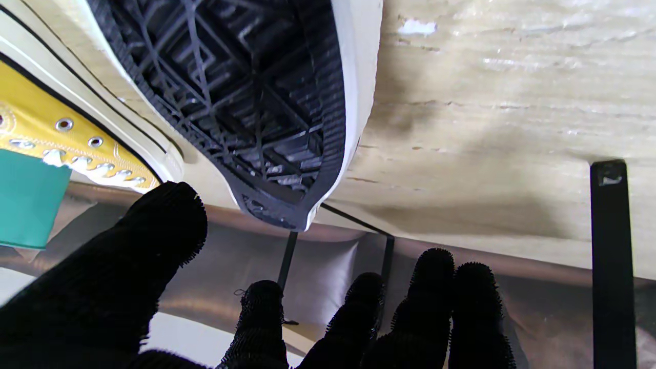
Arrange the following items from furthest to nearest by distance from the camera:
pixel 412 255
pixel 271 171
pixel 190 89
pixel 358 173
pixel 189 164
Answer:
1. pixel 412 255
2. pixel 189 164
3. pixel 358 173
4. pixel 271 171
5. pixel 190 89

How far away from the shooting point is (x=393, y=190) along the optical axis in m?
0.268

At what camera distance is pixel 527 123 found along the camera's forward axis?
0.134 m

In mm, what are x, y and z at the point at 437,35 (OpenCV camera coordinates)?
(43, -59, 101)

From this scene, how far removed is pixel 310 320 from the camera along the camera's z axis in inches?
18.51

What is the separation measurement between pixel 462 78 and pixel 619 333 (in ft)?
0.463

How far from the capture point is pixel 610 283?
0.135 metres

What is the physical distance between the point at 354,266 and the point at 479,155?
341 millimetres

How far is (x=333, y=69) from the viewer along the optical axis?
0.220ft

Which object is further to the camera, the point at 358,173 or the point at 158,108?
the point at 358,173

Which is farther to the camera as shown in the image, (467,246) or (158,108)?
(467,246)

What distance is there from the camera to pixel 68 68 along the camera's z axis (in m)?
0.160

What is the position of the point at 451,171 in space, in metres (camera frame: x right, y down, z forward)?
(0.095, -0.017, 0.202)

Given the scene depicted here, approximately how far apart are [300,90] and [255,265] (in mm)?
487

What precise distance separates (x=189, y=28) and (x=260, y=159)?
0.053 metres

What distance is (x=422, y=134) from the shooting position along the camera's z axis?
166mm

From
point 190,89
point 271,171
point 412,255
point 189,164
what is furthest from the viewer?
point 412,255

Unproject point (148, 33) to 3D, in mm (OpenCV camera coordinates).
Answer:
(-46, -44, 75)

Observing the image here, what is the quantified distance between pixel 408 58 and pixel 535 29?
0.042 metres

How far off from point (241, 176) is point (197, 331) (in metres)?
0.486

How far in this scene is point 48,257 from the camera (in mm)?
594

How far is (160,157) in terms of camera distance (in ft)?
0.794

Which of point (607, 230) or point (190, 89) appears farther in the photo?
point (607, 230)
